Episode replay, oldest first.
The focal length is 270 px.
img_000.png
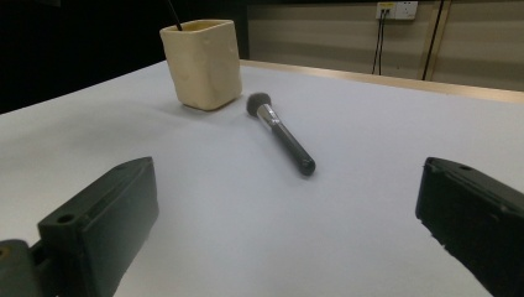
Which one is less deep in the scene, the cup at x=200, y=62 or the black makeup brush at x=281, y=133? black makeup brush
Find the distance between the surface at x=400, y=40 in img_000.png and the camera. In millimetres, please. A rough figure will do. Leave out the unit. 1306
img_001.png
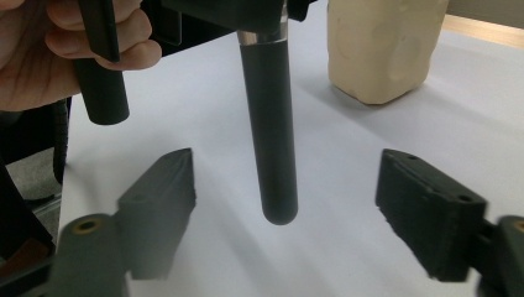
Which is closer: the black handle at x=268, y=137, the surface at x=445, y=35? black handle at x=268, y=137
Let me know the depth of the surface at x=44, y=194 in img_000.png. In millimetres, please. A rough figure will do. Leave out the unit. 260
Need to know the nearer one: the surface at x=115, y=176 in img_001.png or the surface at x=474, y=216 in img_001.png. surface at x=474, y=216 in img_001.png
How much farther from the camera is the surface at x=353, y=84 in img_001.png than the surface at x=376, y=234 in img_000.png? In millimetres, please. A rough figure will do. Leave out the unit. 81
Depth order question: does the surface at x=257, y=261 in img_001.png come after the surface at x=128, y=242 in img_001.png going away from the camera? yep
